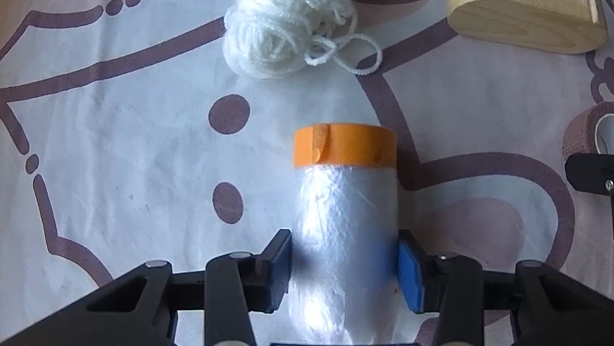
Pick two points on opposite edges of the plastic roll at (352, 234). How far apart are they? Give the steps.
True size ≈ 3.8 cm
Edge pixels: (292, 233), (397, 235)
Size in the image = sqrt((397 - 292)^2 + (235 - 233)^2) = 105 px
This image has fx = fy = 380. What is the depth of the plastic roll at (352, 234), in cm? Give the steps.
Distance = focal length * true size / size in the image = 380 * 3.8 / 105 = 13.8 cm
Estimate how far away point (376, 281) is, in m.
0.129
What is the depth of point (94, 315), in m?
0.063
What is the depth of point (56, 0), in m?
0.200
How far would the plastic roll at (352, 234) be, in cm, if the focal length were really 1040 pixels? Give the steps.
Distance = focal length * true size / size in the image = 1040 * 3.8 / 105 = 37.6 cm
